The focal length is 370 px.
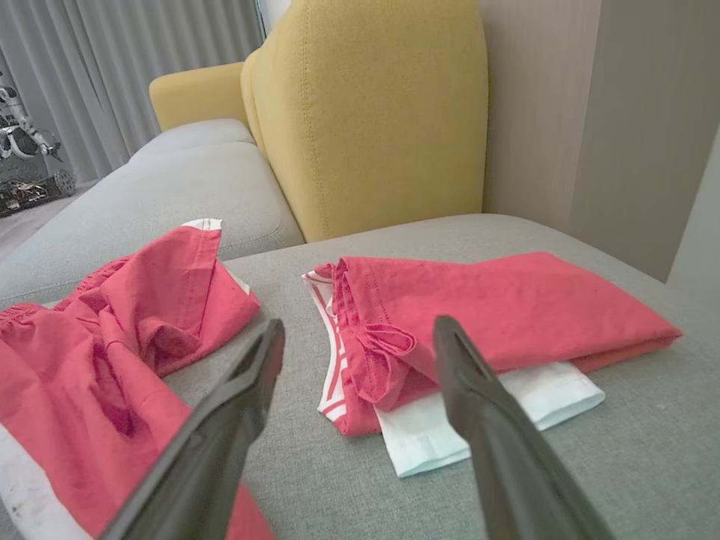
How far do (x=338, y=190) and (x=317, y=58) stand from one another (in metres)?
0.173

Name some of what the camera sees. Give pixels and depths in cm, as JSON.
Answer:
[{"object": "shorts", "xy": [67, 374], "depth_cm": 21.3}, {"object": "yellow cushion", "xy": [367, 112], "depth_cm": 52.8}]

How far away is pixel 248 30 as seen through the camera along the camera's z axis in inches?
129.14

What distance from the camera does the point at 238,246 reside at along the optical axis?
61.6cm

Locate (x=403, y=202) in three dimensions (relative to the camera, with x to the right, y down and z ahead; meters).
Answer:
(0.070, -0.106, 0.603)

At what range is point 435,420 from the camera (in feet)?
0.658

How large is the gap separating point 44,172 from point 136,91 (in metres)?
1.000

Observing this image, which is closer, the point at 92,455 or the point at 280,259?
the point at 92,455

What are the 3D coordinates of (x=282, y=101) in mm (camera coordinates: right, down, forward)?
(-118, -254, 578)

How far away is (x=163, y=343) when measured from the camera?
10.18 inches

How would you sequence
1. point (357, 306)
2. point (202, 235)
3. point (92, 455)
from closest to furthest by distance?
point (92, 455) < point (357, 306) < point (202, 235)

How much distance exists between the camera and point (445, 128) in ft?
1.868

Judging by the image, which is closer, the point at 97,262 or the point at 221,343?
the point at 221,343

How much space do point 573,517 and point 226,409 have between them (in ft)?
0.212

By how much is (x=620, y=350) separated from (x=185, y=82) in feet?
9.745

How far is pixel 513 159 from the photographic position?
58.4 centimetres

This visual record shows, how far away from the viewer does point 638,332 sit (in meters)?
0.230

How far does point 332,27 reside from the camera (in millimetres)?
488
